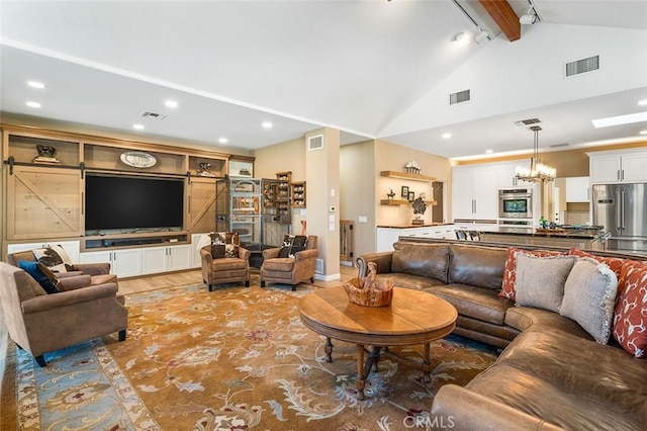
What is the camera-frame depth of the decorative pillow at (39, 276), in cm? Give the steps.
Edges: (24, 260), (59, 292)
True size across the view ≈ 42.5 cm
Apparent size = √((59 − 24)² + (292 − 260)²) = 47 px
Focal length ≈ 310 px
Depth = focal length × true size ÷ apparent size = 310 × 42.5 ÷ 47 = 280.3 cm
